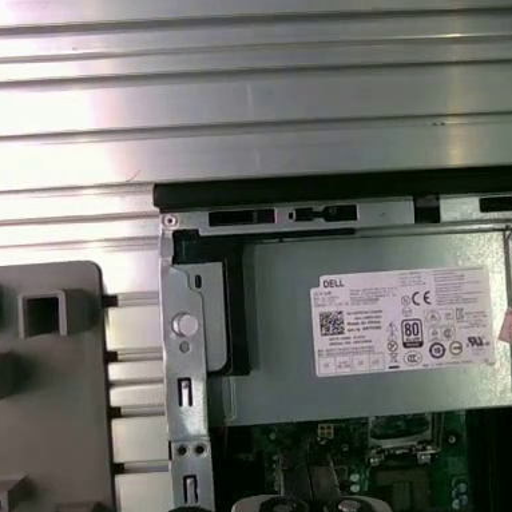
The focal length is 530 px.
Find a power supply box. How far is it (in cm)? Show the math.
Position in the image: (384, 322)
Endpoints: (359, 232), (372, 413)
Span in pixels = sqrt((372 - 359)**2 + (413 - 232)**2) = 181 px
Actual span ~ 7.7 cm
Depth = focal length * actual span / span in pixels = 530 * 7.7 / 181 = 22.5 cm
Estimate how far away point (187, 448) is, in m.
0.207
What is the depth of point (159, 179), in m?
0.383
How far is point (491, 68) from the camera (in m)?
0.394
